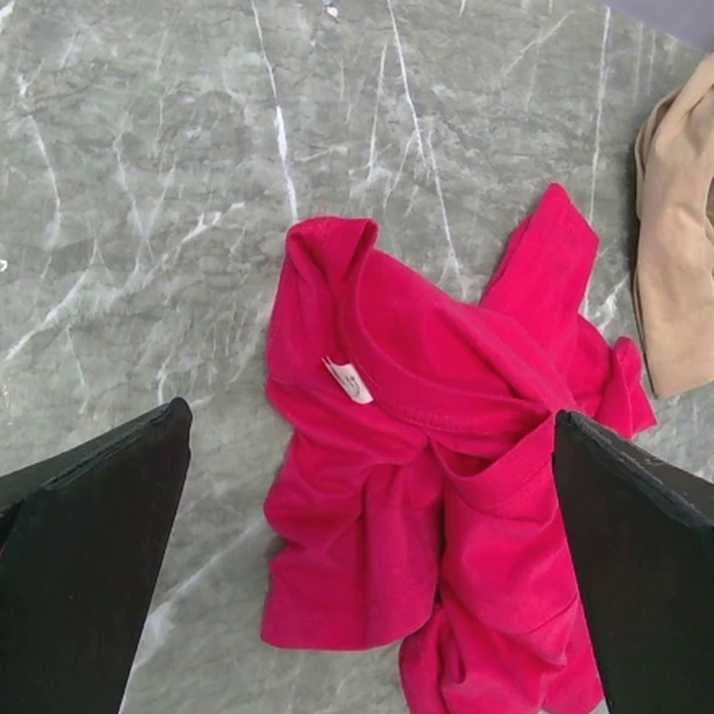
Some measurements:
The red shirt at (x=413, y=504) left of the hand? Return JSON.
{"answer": false}
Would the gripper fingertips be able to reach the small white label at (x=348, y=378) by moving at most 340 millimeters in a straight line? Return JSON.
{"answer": true}
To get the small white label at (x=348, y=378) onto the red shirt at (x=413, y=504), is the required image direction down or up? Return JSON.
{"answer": "down"}
